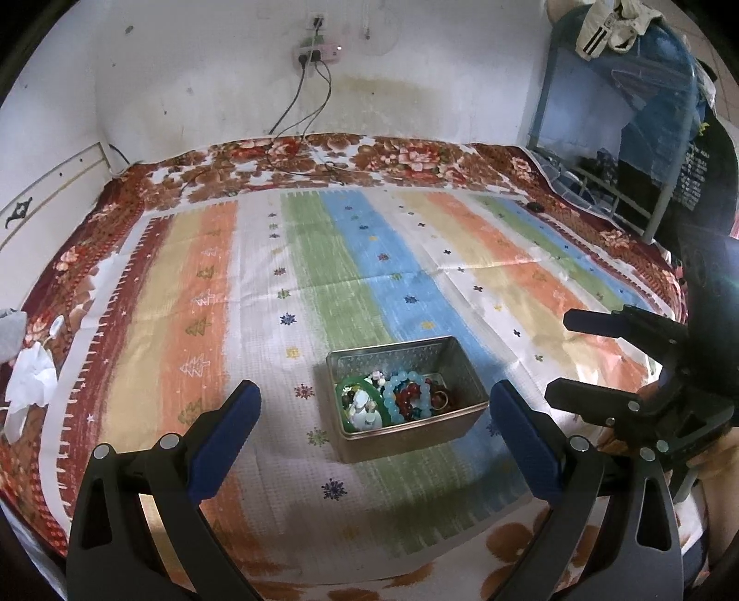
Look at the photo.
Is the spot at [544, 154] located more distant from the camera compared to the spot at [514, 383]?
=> Yep.
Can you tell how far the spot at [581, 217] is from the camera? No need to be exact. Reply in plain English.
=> About 938 mm from the camera.
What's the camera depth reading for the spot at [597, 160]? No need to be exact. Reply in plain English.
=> Maybe 1229 mm.
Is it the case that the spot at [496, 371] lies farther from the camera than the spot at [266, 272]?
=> Nope.
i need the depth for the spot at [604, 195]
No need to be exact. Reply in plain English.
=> 1006 mm or so.
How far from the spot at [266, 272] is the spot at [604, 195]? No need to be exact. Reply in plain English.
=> It's about 1540 mm.
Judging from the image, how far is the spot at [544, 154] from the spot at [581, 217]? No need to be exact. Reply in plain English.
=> It comes to 547 mm.
